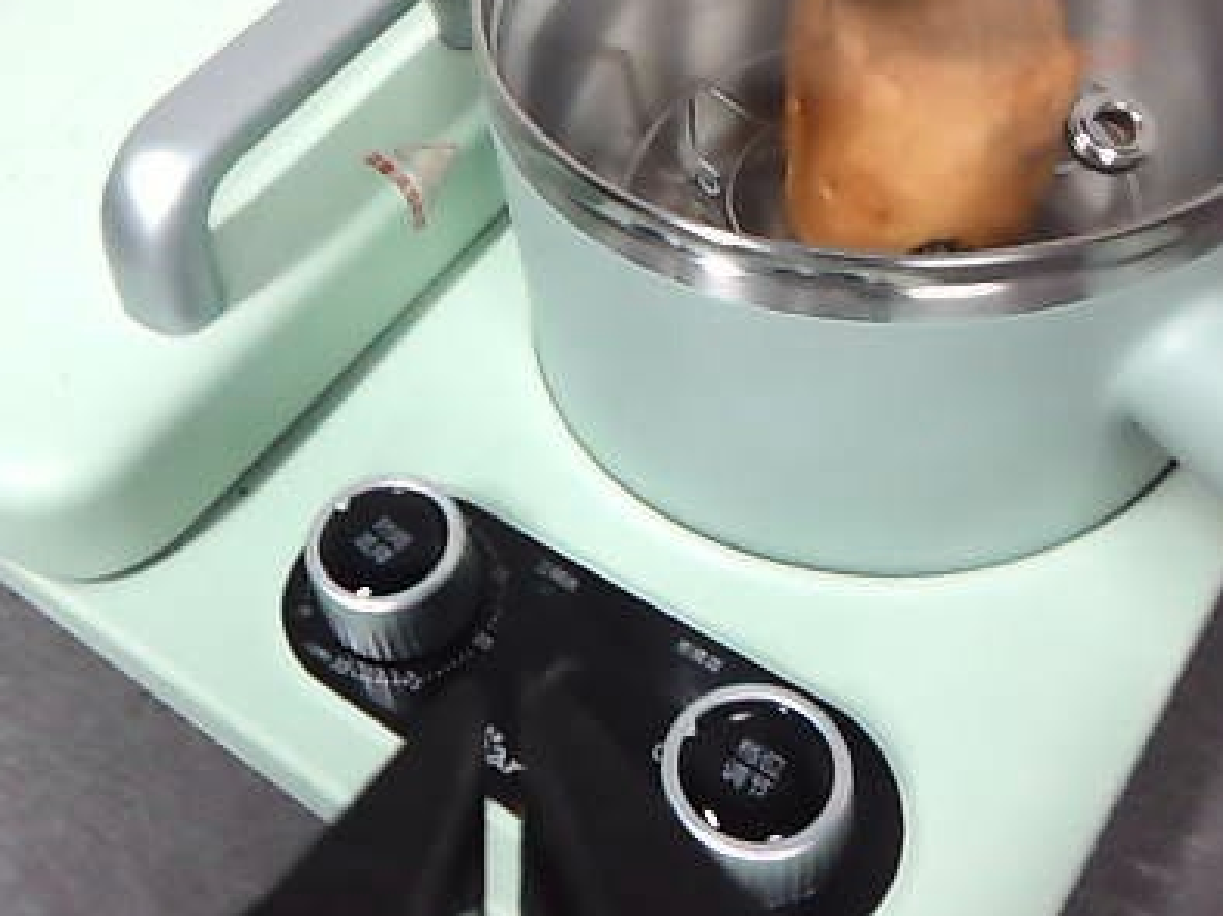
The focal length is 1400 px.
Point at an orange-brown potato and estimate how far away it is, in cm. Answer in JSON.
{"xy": [929, 85], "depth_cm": 25.4}
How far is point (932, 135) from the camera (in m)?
0.252
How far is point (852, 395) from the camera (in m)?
0.237
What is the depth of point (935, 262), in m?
0.214
